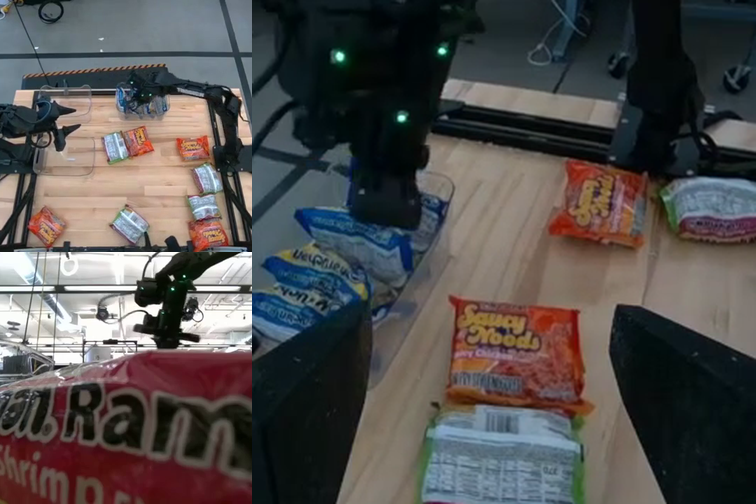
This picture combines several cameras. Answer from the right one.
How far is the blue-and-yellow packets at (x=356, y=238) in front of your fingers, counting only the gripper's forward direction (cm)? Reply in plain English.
Along the gripper's pointing direction, the blue-and-yellow packets at (x=356, y=238) lies ahead of the fingertips by 38.9 cm.

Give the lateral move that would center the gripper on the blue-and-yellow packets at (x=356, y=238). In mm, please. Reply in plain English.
Taken left-right from the claw, the blue-and-yellow packets at (x=356, y=238) is located 113 mm left.

